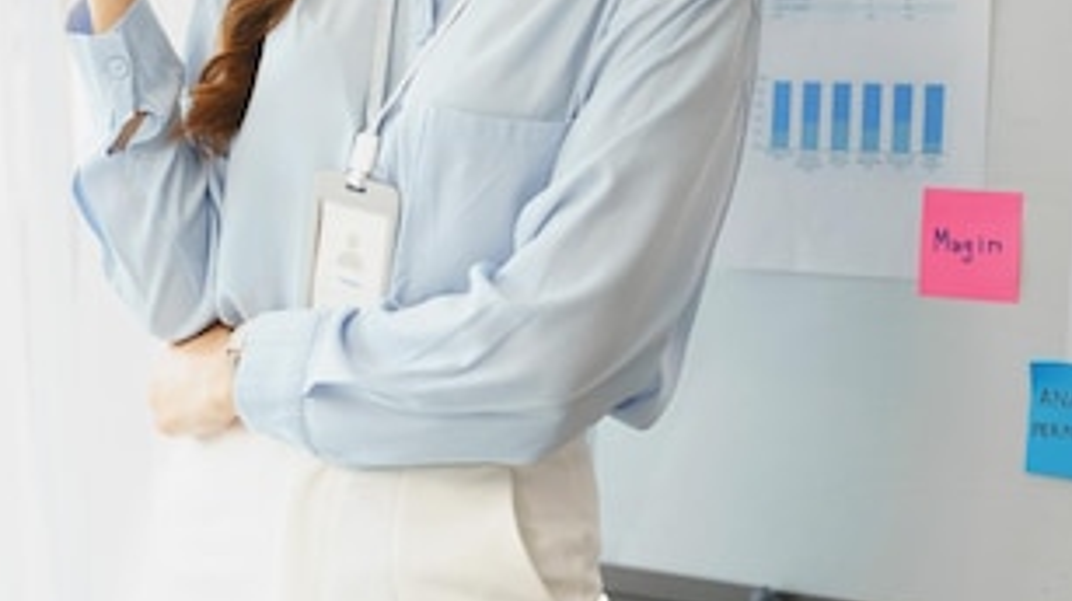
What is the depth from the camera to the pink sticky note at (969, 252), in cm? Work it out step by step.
Opposite edges: (970, 188), (970, 302)
Actual size across the view ≈ 8.7 cm
Size in the image = 302 - 188 = 114 px
Focal length ≈ 2210 px
Distance = focal length · actual size / size in the image = 2210 · 8.7 / 114 = 168.7 cm
